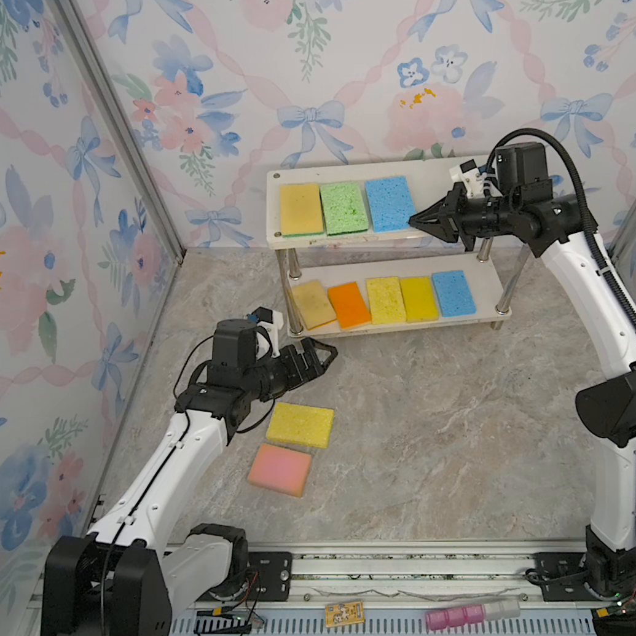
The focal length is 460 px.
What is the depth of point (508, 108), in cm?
97.0
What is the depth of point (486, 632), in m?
0.712
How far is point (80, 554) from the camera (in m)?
0.405
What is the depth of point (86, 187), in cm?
88.6
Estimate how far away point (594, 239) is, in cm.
57.5
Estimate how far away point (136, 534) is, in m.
0.425
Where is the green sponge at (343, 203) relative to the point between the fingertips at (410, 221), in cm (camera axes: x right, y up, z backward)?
-11.3, 3.4, -2.0
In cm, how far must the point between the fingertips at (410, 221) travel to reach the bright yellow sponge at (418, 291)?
29.6
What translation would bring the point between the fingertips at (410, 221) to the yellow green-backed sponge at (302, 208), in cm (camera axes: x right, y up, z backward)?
-18.5, 2.5, -1.7
